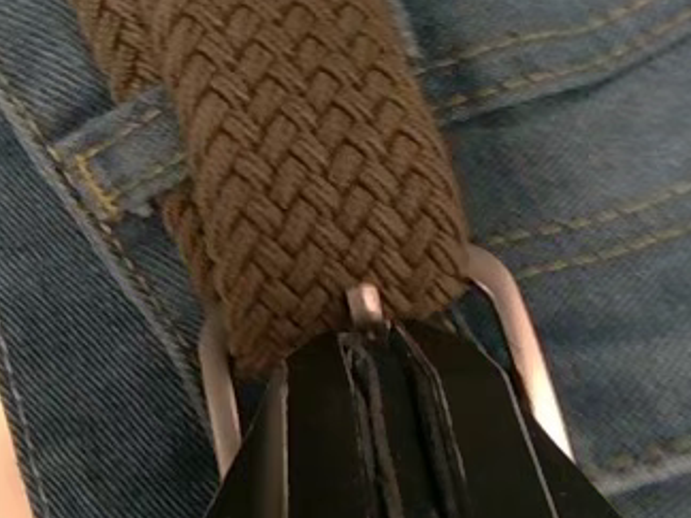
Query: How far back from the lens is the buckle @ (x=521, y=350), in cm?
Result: 9.1
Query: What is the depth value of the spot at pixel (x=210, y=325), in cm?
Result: 9.3
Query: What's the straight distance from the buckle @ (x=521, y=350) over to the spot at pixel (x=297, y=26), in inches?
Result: 1.7
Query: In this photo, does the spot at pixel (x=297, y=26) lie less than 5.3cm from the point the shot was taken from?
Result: no
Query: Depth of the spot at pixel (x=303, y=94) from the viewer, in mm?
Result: 91
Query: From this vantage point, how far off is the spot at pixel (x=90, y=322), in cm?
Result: 10.9
